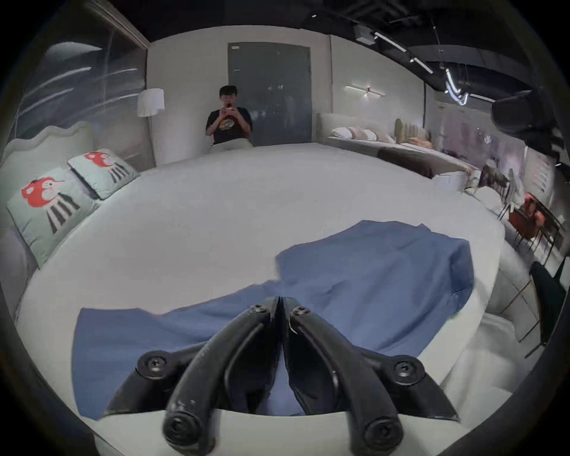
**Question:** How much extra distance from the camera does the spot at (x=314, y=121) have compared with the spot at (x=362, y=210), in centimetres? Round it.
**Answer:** 245

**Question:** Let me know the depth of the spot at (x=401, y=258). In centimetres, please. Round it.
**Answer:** 18

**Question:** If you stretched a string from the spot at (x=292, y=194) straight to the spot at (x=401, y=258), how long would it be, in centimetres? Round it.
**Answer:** 25

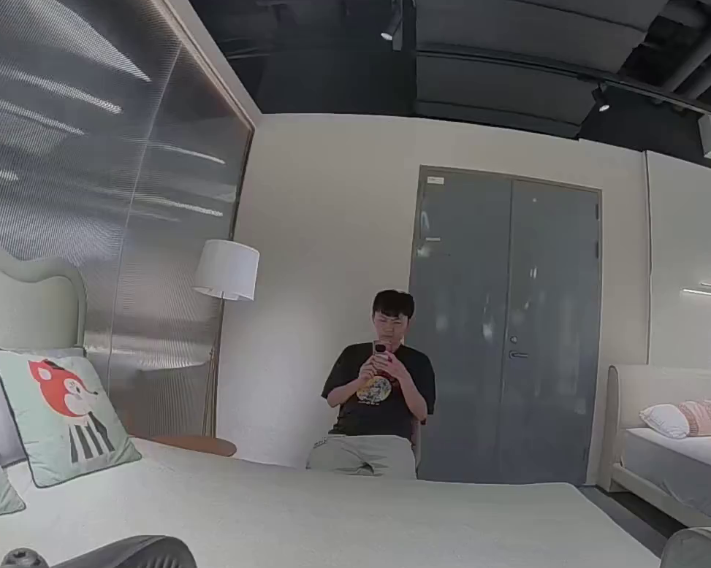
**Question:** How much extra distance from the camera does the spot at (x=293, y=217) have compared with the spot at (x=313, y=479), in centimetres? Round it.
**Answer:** 197

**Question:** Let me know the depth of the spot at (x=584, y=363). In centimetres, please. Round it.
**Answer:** 269

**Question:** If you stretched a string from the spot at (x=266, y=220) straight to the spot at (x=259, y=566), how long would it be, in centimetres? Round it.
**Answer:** 280

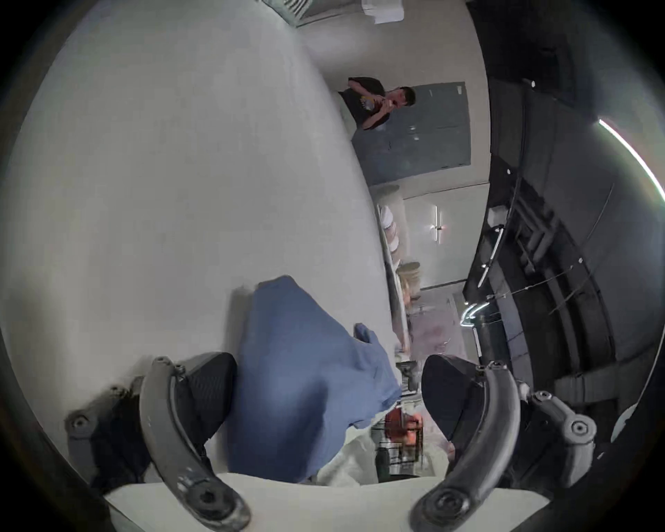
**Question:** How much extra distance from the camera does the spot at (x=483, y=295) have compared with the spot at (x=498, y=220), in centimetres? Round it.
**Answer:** 132

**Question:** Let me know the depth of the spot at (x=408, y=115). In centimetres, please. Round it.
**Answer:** 213

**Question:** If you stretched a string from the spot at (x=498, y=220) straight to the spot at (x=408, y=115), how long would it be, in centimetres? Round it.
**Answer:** 298

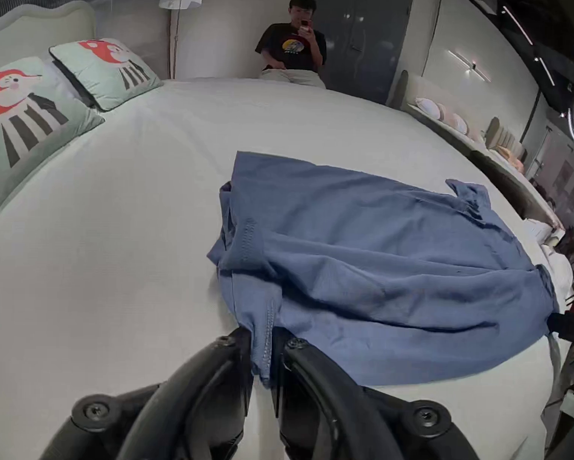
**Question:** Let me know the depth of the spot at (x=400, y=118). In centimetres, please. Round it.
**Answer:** 94

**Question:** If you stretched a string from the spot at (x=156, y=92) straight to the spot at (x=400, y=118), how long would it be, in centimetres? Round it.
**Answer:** 114

